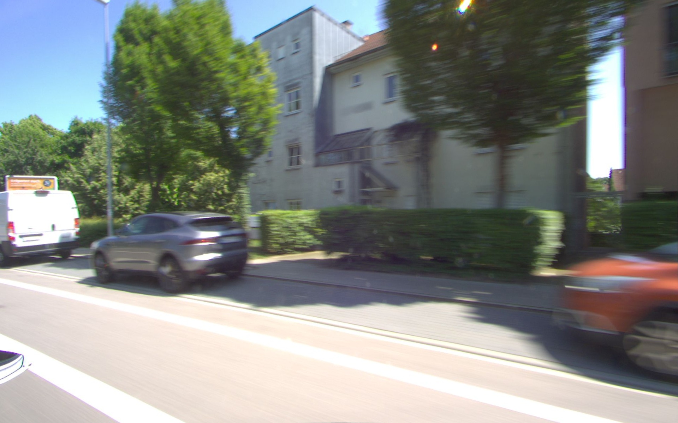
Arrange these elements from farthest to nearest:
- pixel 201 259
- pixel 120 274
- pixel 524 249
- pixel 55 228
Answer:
pixel 55 228, pixel 120 274, pixel 524 249, pixel 201 259

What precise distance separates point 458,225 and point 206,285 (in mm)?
5811

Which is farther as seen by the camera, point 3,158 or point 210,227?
point 3,158

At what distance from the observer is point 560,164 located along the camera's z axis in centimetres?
1197

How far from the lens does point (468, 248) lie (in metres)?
7.79

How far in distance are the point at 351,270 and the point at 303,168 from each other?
9.54 m

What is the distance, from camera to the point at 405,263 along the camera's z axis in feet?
30.6

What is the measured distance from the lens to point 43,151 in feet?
115

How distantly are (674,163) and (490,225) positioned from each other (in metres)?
7.58

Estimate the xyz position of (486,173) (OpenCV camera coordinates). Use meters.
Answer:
(5.74, -1.66, 13.50)

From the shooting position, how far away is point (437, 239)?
801cm

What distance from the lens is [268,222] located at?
11685 mm

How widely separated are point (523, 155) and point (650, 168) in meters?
3.59

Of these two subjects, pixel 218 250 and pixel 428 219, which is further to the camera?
pixel 428 219

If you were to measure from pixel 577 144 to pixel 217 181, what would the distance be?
26171 mm

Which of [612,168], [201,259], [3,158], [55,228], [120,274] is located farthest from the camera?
[612,168]

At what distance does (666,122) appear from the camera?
34.4 ft

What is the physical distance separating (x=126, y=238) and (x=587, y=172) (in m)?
19.7

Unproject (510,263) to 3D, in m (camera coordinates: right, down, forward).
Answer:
(3.65, 0.94, 7.38)

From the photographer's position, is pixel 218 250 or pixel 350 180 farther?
pixel 350 180

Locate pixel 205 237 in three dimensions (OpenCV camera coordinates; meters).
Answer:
(-2.71, 0.39, 7.04)

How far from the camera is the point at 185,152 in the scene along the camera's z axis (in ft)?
58.7

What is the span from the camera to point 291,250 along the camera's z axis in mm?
12763
